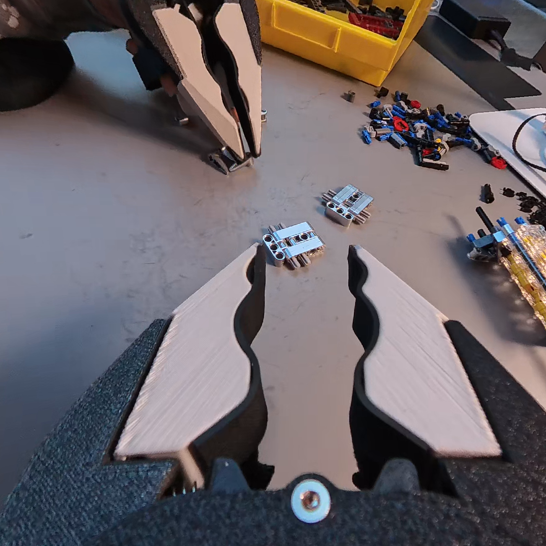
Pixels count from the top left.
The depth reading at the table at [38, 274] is 0.21 meters.
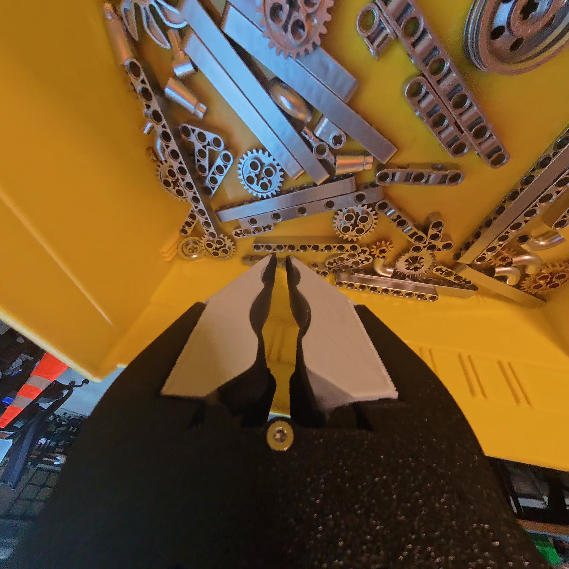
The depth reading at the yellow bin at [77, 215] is 0.10 meters.
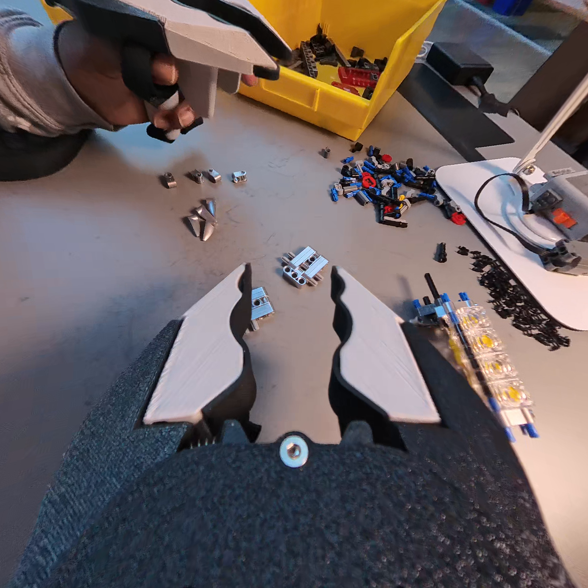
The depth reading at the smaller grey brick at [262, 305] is 0.19 meters.
